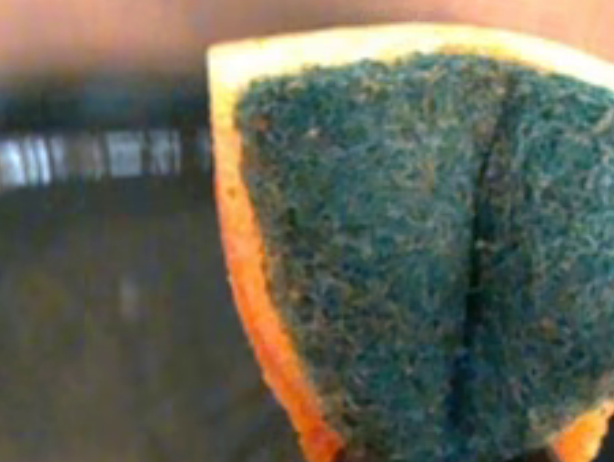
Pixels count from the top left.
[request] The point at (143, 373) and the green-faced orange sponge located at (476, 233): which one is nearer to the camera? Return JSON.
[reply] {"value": "green-faced orange sponge located at (476, 233)"}
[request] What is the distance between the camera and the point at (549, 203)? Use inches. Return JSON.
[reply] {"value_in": 3.3}
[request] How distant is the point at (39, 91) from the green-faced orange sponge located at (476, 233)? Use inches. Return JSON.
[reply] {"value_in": 8.7}
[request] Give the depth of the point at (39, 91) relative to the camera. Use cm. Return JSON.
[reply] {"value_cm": 28.0}
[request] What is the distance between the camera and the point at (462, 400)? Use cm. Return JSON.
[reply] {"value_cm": 8.3}
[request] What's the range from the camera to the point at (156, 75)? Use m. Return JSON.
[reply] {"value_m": 0.288}
